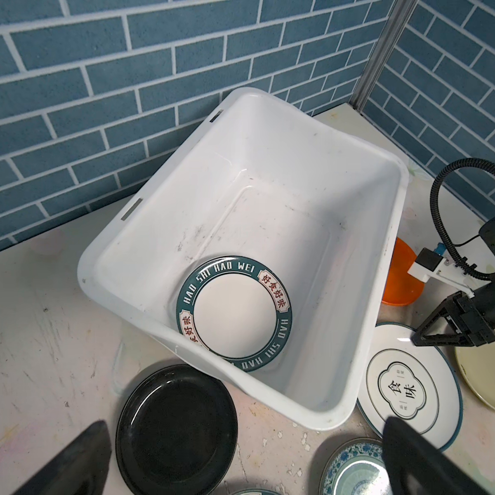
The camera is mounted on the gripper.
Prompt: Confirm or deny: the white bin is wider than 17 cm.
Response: yes

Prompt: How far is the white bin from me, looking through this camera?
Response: about 56.8 cm

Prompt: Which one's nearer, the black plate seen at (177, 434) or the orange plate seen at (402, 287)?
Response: the black plate

